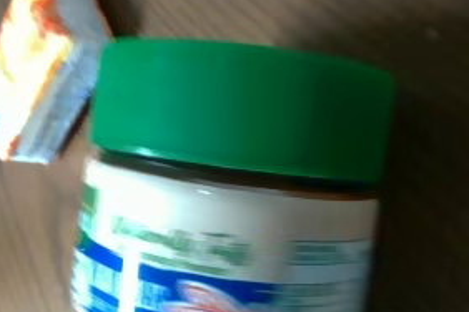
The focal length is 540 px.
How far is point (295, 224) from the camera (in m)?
0.101
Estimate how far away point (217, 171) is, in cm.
10.2
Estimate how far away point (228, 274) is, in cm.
10.1
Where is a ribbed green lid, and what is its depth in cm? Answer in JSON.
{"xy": [251, 108], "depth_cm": 9.6}
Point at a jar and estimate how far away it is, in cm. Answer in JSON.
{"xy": [233, 170], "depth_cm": 10.0}
